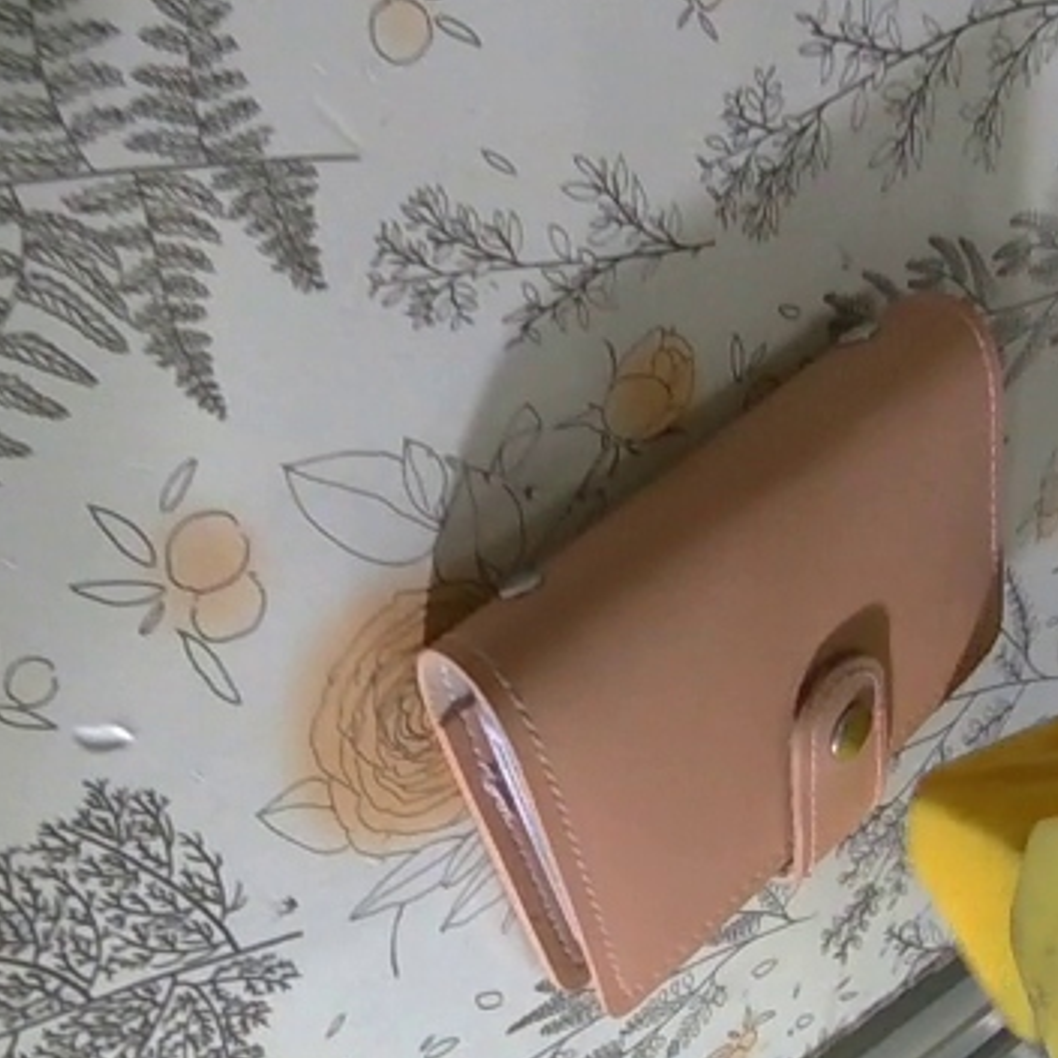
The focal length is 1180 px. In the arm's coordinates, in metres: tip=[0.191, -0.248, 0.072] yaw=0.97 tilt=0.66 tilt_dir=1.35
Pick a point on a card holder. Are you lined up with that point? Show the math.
Card holder: at (671, 716)
Where the gripper would land if lowered straight down: (168, 663)
Gap right in the picture ≈ 0.062 m
Gap up in the picture ≈ -0.016 m
Picture right, in the arm's axes = (cos(yaw), sin(yaw)) = (cos(0.97), sin(0.97)) = (0.565, 0.825)
Picture up, in the arm's axes = (-sin(yaw), cos(yaw)) = (-0.825, 0.565)
Move = gap right × picture right + gap up × picture up = 0.062 × (0.565, 0.825) + (-0.016) × (-0.825, 0.565) = (0.048, 0.042) m
New position = tip + move = (0.191, -0.248) + (0.048, 0.042) = (0.239, -0.206) m
Length of the move = √(0.048² + 0.042²) = 0.064 m
Lined up (within 0.02 m)? 0.064 ≥ 0.02, so no
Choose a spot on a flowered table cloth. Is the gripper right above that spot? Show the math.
Flowered table cloth: at (109, 211)
Where the gripper would land if lowered straight down: (168, 663)
Gap right in the picture ≈ -0.004 m
Gap up in the picture ≈ 0.053 m
Picture right, in the arm's axes = (cos(yaw), sin(yaw)) = (cos(0.97), sin(0.97)) = (0.565, 0.825)
Picture up, in the arm's axes = (-sin(yaw), cos(yaw)) = (-0.825, 0.565)
Move = gap right × picture right + gap up × picture up = -0.004 × (0.565, 0.825) + 0.053 × (-0.825, 0.565) = (-0.046, 0.027) m
New position = tip + move = (0.191, -0.248) + (-0.046, 0.027) = (0.145, -0.221) m
Length of the move = √((-0.046)² + 0.027²) = 0.053 m
Lined up (within 0.02 m)? 0.053 ≥ 0.02, so no
